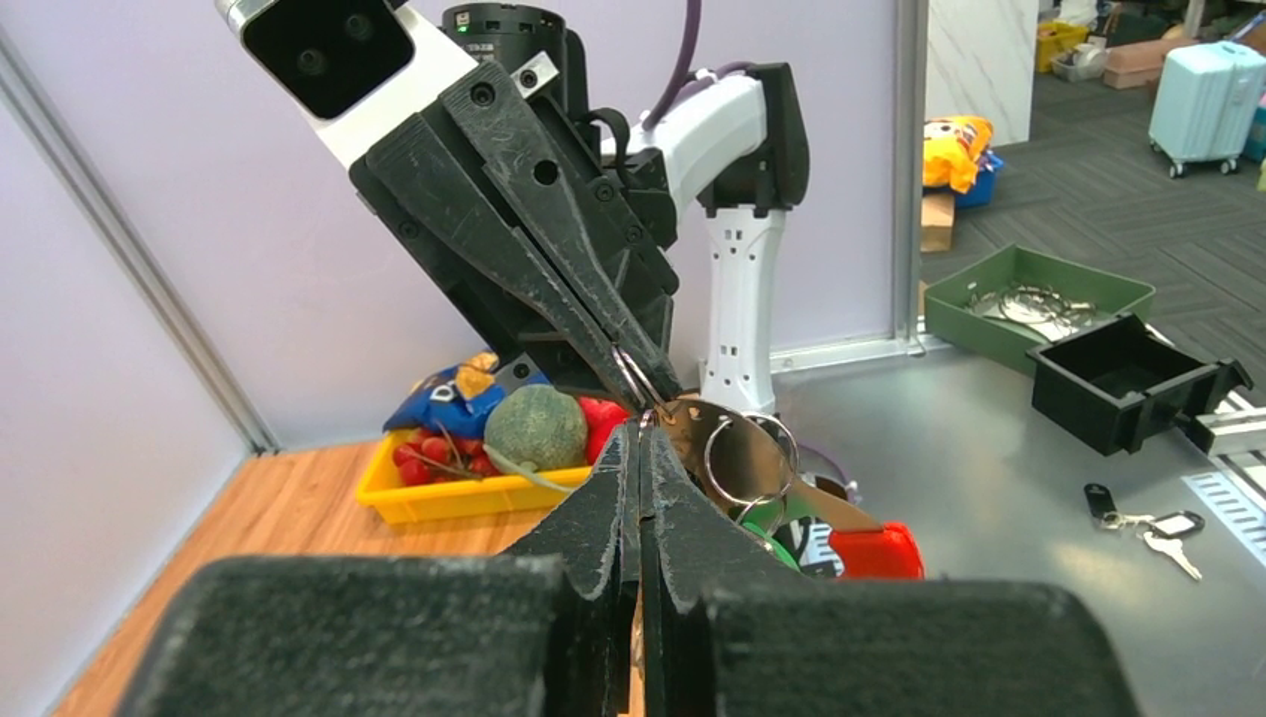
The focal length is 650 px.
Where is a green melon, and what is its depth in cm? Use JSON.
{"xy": [538, 432], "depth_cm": 72.7}
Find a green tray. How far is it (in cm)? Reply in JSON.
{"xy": [999, 339], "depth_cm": 81.0}
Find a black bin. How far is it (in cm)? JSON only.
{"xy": [1114, 366], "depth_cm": 75.3}
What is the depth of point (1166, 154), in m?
3.174
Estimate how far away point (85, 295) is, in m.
0.802
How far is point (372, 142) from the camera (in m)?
0.212
